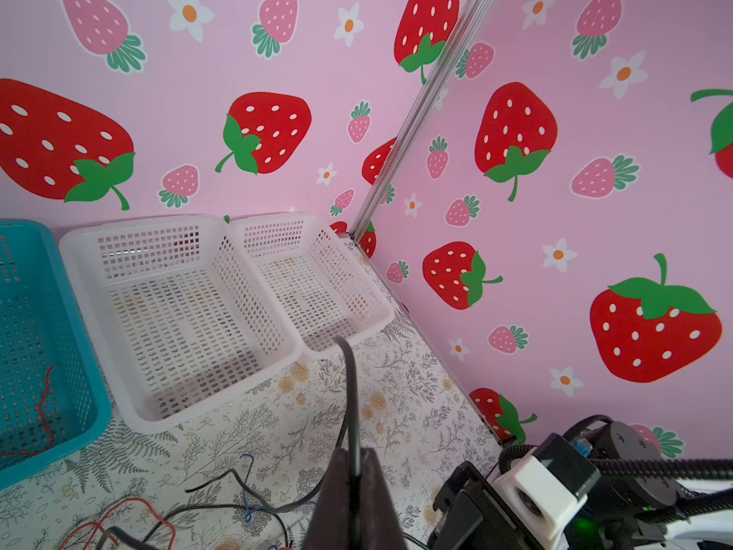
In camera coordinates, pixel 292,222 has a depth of 775 millimeters.
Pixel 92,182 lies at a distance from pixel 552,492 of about 715 millimeters.
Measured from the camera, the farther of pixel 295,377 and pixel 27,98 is pixel 295,377.
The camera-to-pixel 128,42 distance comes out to 429 millimeters.
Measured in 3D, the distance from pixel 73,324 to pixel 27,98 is 290 millimeters.
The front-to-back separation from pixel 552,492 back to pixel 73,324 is 211 millimeters.
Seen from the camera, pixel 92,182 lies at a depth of 511 millimeters.
